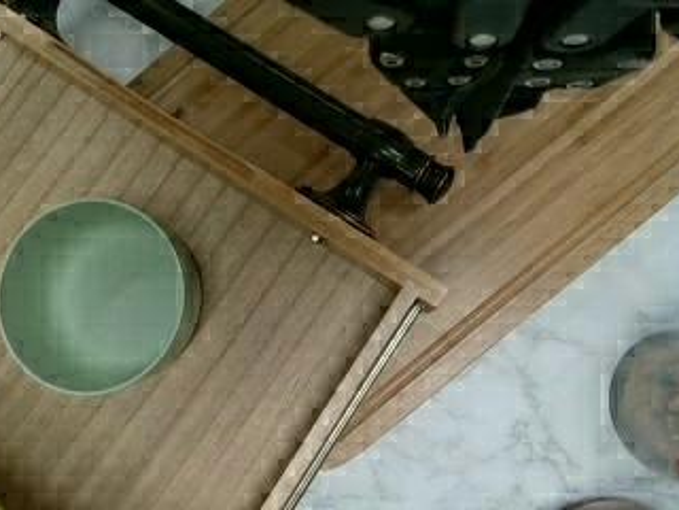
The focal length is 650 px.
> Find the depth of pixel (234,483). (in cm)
From the viewpoint of this photo, pixel (234,483) is 41.2 centimeters away.
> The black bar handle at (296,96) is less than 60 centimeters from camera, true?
Yes
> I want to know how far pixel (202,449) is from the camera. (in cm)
Pixel (202,449) appears at a camera distance of 41.6 centimeters.
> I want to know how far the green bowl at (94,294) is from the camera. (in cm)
The green bowl at (94,294) sits 42.5 centimeters from the camera.
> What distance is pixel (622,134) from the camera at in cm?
The camera is separated from pixel (622,134) by 42.9 centimeters.
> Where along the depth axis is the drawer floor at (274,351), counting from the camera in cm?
Along the camera's viewing axis, the drawer floor at (274,351) is 41.8 centimeters out.
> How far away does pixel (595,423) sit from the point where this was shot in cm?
In camera coordinates, pixel (595,423) has a depth of 42.1 centimeters.
